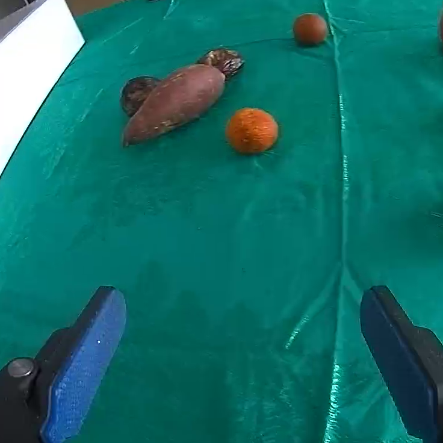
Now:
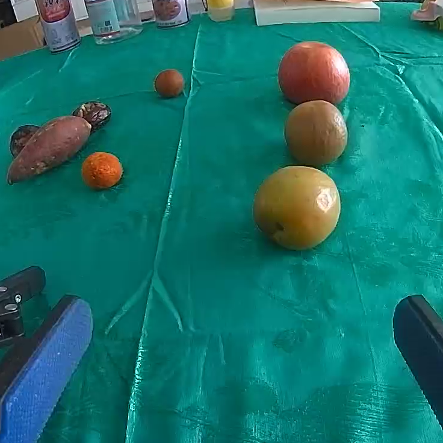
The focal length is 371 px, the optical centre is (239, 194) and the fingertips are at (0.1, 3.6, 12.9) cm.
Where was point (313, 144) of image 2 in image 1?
out of view
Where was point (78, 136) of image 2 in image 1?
[213, 88]
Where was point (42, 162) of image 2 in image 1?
[169, 120]
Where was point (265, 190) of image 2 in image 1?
out of view
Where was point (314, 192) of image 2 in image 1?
out of view
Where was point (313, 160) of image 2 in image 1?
out of view
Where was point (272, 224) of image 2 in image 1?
out of view
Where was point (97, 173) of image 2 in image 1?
[251, 134]
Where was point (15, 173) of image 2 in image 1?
[134, 134]
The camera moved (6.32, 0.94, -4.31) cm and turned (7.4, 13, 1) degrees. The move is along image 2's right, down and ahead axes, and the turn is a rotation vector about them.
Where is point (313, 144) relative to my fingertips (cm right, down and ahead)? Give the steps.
In image 1: out of view, so can't triangulate
Estimated depth ~ 26.0 cm
Right of the camera = (x - centre x) * depth / focal length = (313 - 239) * 26.0 / 371 = 5.2 cm
Down from the camera = (y - centre y) * depth / focal length = (144 - 194) * 26.0 / 371 = -3.5 cm
Offset = (right, down, depth) - fingertips = (5.2, -3.5, 26.0) - (0.1, 3.6, 12.9) = (5.1, -7.1, 13.1) cm
Between the fingers? no
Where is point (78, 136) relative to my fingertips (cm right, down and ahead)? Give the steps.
In image 1: (213, 88)
Lens distortion: too large to triangulate
Estimated depth ~ 31.1 cm
Right of the camera ~ -14.6 cm
Down from the camera ~ -5.3 cm
Offset = (right, down, depth) - fingertips = (-14.6, -5.3, 31.1) - (0.1, 3.6, 12.9) = (-14.7, -8.9, 18.2) cm
Between the fingers? no
